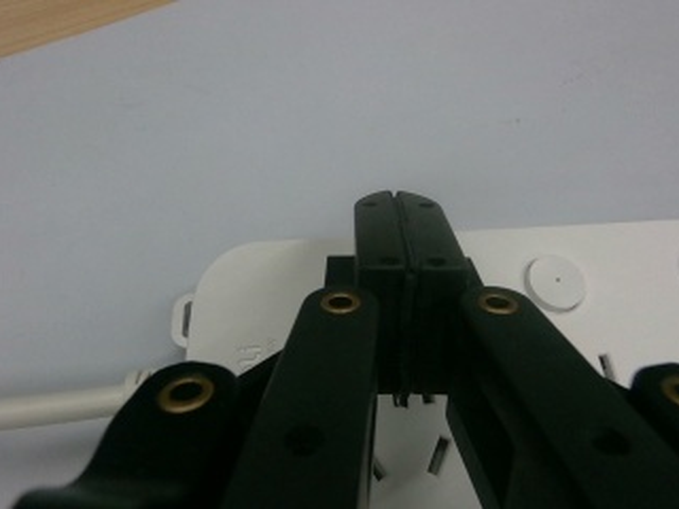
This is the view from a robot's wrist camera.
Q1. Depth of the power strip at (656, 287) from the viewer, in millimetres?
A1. Approx. 112 millimetres

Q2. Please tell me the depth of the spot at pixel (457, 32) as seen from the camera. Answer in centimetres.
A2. Approx. 20.6 centimetres

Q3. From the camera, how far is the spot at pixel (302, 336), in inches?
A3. Approx. 2.7 inches

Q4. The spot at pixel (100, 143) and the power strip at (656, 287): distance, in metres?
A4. Approx. 0.187 metres

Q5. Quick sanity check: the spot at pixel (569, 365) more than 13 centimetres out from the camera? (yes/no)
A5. No

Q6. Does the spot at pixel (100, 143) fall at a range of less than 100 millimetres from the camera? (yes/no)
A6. No

